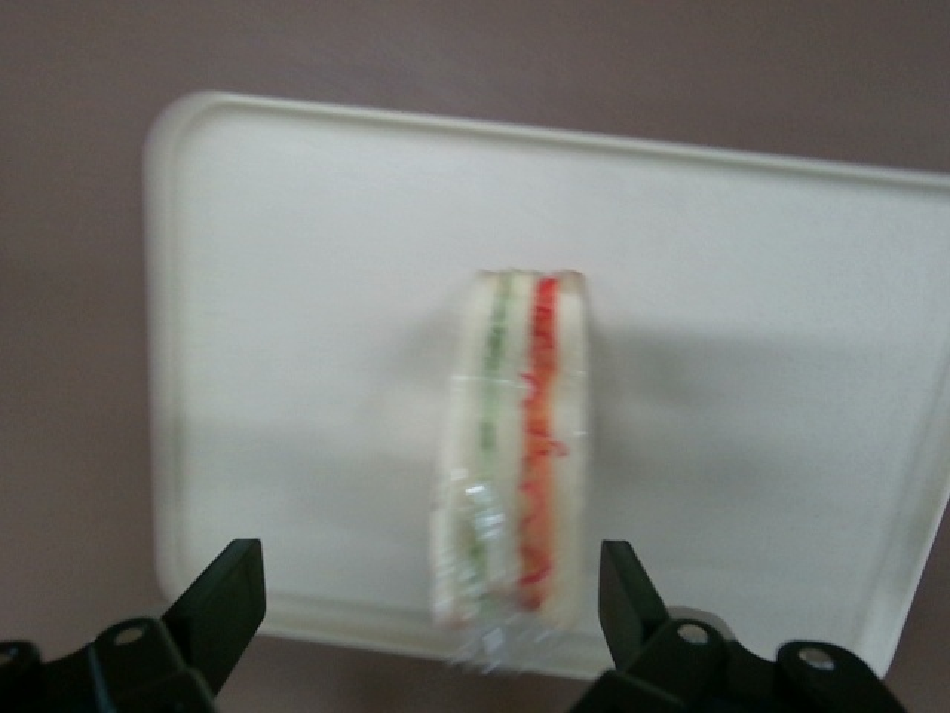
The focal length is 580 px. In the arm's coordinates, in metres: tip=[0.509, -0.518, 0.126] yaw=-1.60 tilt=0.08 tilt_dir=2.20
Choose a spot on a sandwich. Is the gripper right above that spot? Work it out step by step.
Sandwich: pixel (511, 446)
Spot straight below the gripper: (452, 484)
Error right in the picture ≈ 0.021 m
Error up in the picture ≈ 0.015 m
Picture right, in the arm's axes = (cos(yaw), sin(yaw)) = (cos(-1.60), sin(-1.60)) = (-0.029, -1.000)
Picture up, in the arm's axes = (-sin(yaw), cos(yaw)) = (1.000, -0.029)
Move = error right × picture right + error up × picture up = 0.021 × (-0.029, -1.000) + 0.015 × (1.000, -0.029) = (0.014, -0.021) m
Goal = tip + move = (0.509, -0.518) + (0.014, -0.021) = (0.523, -0.539) m
Length of the move = √(0.014² + (-0.021)²) = 0.025 m
Lined up (within 0.02 m)? 0.025 ≥ 0.02, so no
